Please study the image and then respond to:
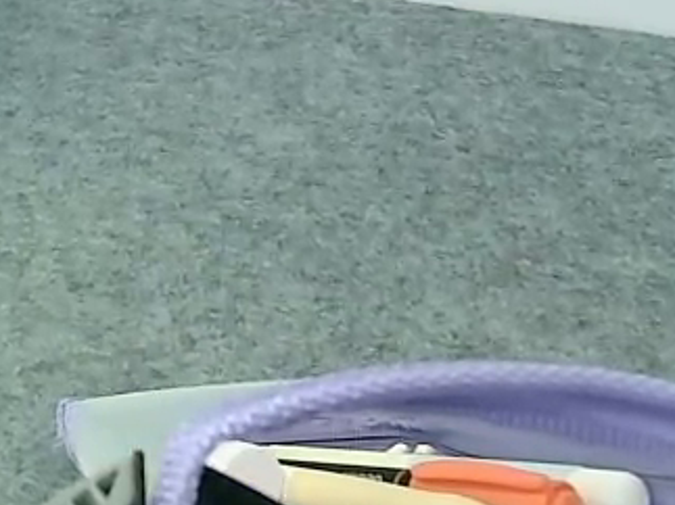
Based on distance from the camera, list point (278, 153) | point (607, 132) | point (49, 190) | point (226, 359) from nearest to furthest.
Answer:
point (226, 359)
point (49, 190)
point (278, 153)
point (607, 132)

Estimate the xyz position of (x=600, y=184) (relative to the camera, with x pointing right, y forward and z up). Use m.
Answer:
(0.113, 0.431, 0.029)

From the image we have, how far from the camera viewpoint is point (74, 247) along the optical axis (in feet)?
1.200

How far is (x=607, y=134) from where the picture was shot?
45.4cm

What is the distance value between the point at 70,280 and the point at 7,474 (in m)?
0.085

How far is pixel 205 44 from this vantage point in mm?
461

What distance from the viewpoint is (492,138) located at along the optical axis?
1.450 ft

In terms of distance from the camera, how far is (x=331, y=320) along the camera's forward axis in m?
0.359

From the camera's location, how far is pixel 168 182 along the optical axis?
396 mm

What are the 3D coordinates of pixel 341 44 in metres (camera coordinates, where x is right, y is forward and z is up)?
(0.001, 0.475, 0.101)

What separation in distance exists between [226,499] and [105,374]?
21.2 centimetres

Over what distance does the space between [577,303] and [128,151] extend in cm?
19.6

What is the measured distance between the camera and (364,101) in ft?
1.471

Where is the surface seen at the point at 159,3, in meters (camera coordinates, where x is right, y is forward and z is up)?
(-0.089, 0.478, 0.125)

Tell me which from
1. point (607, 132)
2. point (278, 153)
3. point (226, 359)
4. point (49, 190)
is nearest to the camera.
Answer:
point (226, 359)

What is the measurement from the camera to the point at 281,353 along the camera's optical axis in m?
0.345

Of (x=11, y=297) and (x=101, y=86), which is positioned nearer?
(x=11, y=297)

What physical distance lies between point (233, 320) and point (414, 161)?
0.122m

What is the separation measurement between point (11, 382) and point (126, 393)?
41 millimetres

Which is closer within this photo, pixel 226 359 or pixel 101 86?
pixel 226 359

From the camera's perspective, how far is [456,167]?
42.6cm

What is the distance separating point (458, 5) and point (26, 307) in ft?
0.928

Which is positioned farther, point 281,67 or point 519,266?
point 281,67
